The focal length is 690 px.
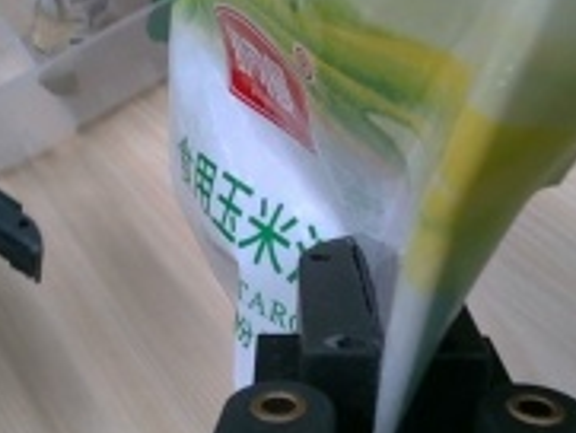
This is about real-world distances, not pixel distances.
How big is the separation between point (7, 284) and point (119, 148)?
9.5cm

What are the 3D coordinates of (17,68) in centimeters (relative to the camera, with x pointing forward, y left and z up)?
(44.3, 17.1, 9.4)

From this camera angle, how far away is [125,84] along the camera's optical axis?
0.386 meters

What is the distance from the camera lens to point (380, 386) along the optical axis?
7.8cm

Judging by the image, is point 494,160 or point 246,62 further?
point 246,62

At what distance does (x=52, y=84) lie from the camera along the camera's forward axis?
35.4cm

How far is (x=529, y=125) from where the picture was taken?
0.062m

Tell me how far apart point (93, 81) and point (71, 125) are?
0.029 meters

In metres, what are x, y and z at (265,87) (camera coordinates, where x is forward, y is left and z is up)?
(0.143, 0.005, 0.026)

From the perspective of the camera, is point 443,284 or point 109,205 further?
point 109,205

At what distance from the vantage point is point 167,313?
296 mm

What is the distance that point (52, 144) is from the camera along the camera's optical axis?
1.248 feet

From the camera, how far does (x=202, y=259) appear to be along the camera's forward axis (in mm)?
313

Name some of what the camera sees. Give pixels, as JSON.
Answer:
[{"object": "green bag", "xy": [370, 65]}]

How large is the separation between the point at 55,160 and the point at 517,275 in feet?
0.809

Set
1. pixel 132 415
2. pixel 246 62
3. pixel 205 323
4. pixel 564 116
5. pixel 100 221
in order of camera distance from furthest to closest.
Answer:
1. pixel 100 221
2. pixel 205 323
3. pixel 132 415
4. pixel 246 62
5. pixel 564 116

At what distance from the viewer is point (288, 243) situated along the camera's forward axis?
142 mm

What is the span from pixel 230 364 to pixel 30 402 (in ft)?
0.275
